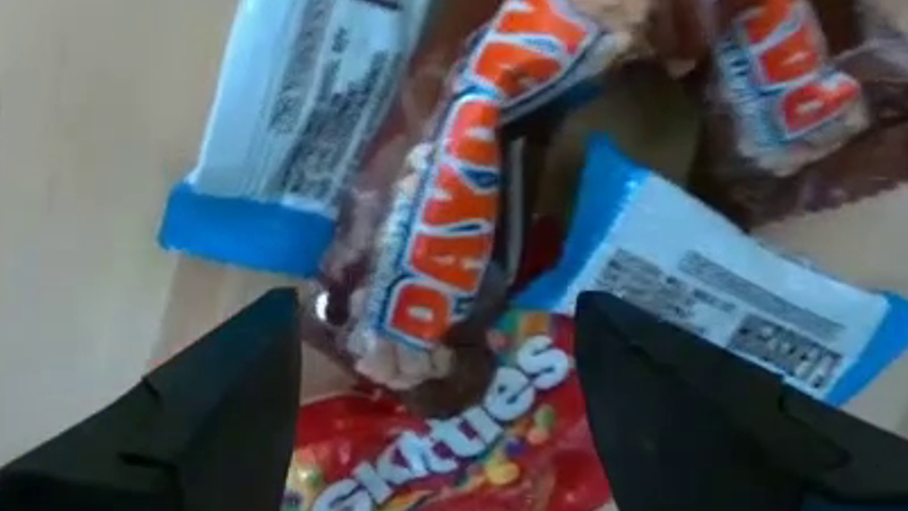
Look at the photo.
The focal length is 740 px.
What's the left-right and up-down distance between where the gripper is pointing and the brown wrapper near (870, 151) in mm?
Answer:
In the plane at right angles to the fingers, the tool must move to align with the brown wrapper near (870, 151) by 74 millimeters to the right and 20 millimeters up.
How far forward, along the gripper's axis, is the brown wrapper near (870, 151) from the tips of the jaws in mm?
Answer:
Measured along the approach axis, the fingertips are short of the brown wrapper near (870, 151) by 23 millimeters.
